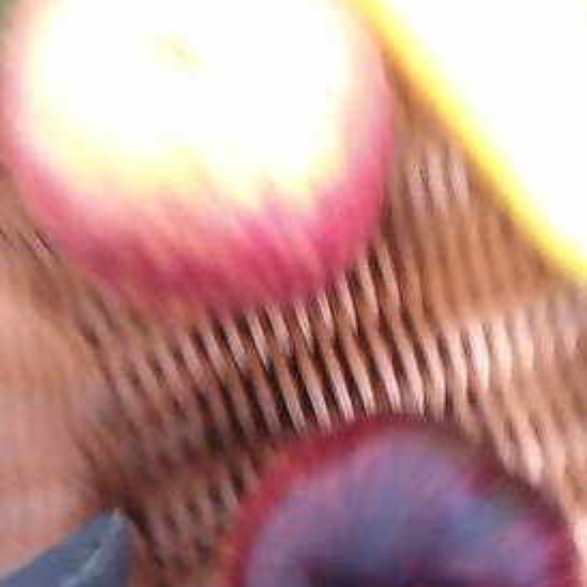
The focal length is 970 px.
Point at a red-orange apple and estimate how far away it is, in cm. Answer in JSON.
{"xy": [196, 110], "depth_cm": 16.0}
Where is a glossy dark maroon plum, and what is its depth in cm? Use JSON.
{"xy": [401, 585], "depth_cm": 14.6}
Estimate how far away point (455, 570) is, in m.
0.146
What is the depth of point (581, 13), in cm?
19.6
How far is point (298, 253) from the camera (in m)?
0.173
